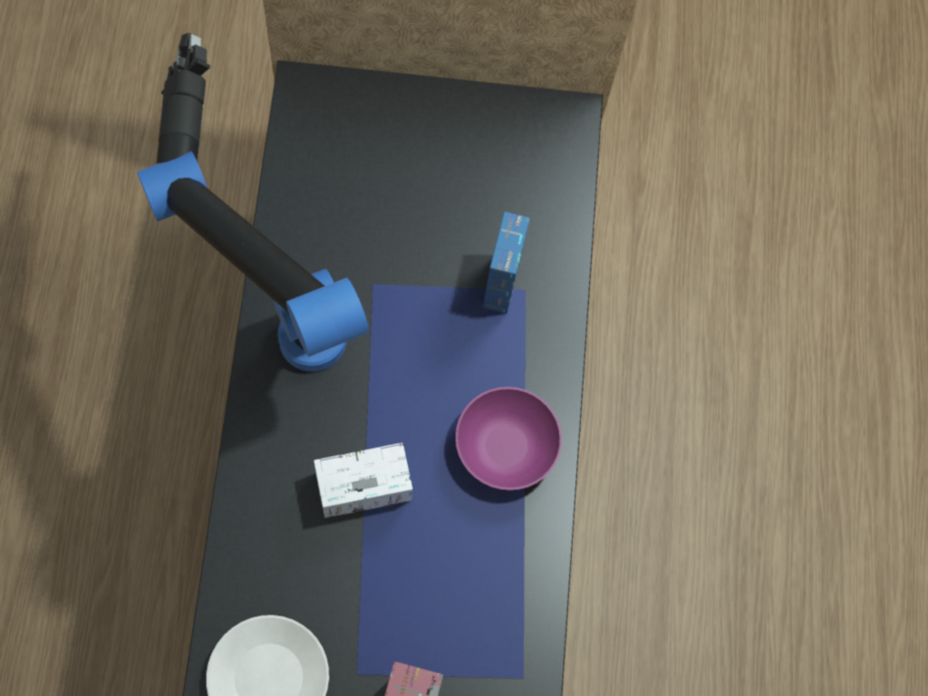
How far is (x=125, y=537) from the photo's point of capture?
275.4cm

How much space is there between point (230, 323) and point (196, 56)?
818 millimetres

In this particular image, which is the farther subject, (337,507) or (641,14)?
(641,14)

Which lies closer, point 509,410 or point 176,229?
point 509,410

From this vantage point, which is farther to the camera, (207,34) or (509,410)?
(207,34)

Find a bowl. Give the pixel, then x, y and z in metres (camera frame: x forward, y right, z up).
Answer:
(508, 438), at (2.174, 0.065, -0.131)

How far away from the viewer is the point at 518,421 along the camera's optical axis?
2.18 metres

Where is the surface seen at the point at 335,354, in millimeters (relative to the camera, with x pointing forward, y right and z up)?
(2173, -186, -10)

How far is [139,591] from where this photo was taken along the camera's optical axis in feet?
8.94

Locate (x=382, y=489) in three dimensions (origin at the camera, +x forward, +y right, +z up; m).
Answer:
(2.071, -0.112, -0.196)

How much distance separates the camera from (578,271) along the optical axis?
89.37 inches

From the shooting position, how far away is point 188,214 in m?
2.06

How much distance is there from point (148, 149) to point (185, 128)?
0.91 meters

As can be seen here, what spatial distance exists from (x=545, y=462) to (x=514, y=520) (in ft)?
0.31

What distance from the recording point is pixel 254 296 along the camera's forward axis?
87.80 inches

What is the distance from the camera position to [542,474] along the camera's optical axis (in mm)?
2126

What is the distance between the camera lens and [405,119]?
2339 mm

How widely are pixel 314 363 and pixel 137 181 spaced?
0.99 meters
